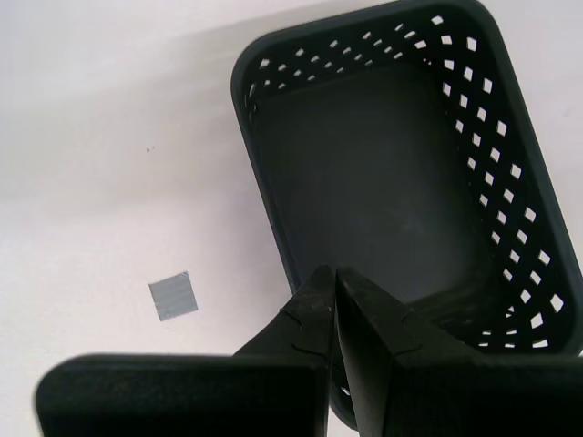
What's the length of the vector from the point at column 344, row 93 to the table near column 92, row 137? In inches, please.
Answer:
6.1
Any idea how far the basket near column 401, row 173 is from the small grey square near column 174, row 296? In inches, please.
Answer:
6.2
How far would I have to move to get from the point at column 244, row 26 to the point at column 357, row 166 in a straight line? In inches, please.
Answer:
4.4
What is the direct line distance between the point at column 533, row 197 and the point at column 109, row 69? In inches, please.
Answer:
9.7
